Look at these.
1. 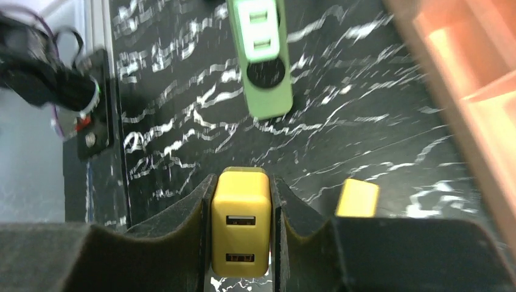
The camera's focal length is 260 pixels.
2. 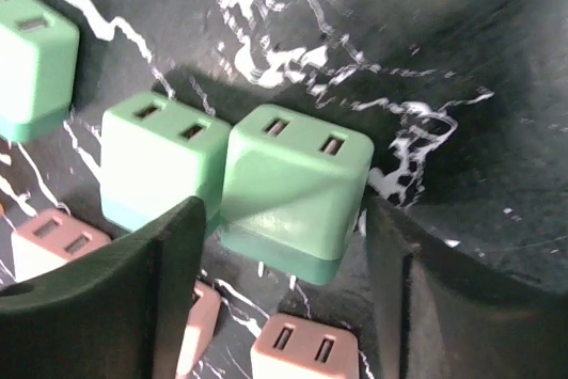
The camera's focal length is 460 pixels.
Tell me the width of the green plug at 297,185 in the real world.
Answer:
A gripper closing on the green plug at 297,185 needs an opening of about 0.04 m.
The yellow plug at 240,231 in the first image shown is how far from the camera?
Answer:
The yellow plug at 240,231 in the first image shown lies at roughly 0.11 m from the camera.
